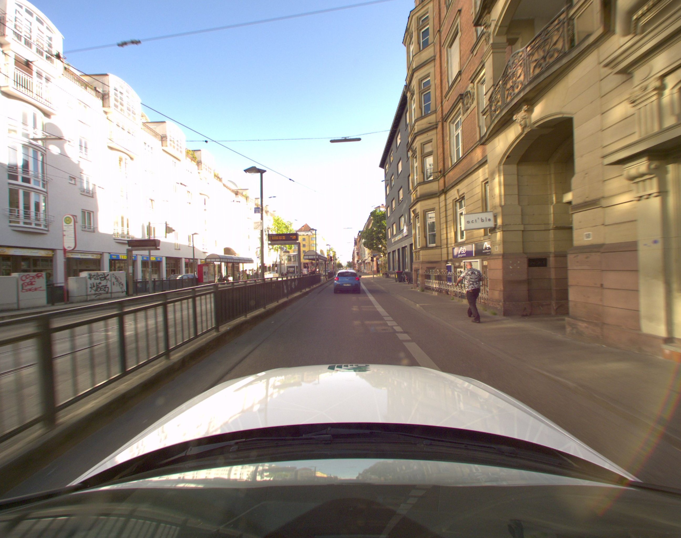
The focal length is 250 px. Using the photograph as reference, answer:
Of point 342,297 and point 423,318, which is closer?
point 423,318

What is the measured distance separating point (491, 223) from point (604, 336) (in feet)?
13.8

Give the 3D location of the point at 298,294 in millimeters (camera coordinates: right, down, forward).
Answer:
(-2269, 1285, 12253)

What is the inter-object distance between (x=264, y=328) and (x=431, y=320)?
4949 mm

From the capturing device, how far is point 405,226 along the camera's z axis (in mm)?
22967

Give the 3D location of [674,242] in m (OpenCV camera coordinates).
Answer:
(4.80, -0.36, 3.71)

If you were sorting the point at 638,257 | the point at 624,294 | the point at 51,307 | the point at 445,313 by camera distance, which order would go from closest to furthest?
the point at 638,257 < the point at 624,294 < the point at 445,313 < the point at 51,307

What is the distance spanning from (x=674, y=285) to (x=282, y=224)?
57.3 metres

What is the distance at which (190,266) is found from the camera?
37330 mm

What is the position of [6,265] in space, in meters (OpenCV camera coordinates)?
(-22.90, -0.12, 17.22)

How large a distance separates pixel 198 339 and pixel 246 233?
50.4 m

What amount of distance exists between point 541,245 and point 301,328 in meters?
7.60

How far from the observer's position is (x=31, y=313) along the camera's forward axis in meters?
8.71

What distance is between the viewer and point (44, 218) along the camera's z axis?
16697 mm

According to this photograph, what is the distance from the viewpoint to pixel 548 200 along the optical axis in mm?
7794

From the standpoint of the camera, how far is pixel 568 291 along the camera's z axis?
5321 mm

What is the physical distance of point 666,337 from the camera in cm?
378

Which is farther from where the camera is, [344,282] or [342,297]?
[344,282]

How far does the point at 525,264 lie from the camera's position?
7627 millimetres

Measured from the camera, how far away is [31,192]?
16.0m

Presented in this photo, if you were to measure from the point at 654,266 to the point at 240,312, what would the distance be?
7601mm

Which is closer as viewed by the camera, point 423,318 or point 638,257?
point 638,257

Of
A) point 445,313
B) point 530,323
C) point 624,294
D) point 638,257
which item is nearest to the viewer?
point 638,257
